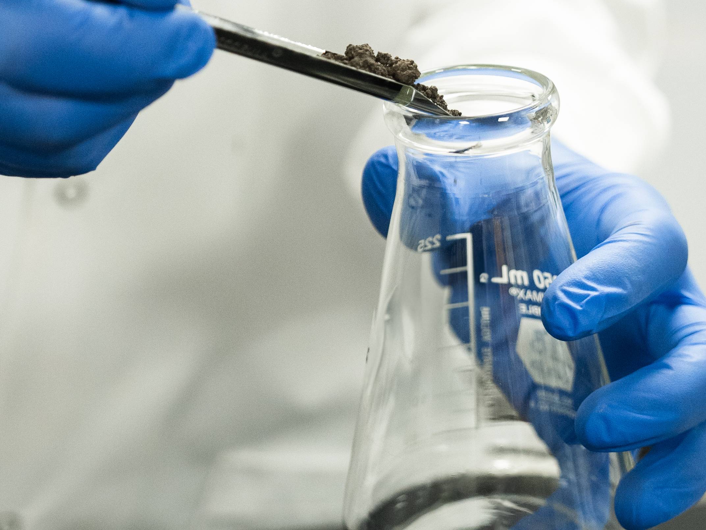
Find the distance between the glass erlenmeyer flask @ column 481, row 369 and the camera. 43.9 centimetres
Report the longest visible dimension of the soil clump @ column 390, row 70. 4.0 centimetres
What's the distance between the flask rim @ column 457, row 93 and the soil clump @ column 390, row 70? 3.1 centimetres
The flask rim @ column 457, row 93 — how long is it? 4.7 centimetres
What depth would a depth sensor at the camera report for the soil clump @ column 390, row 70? 43.7 centimetres
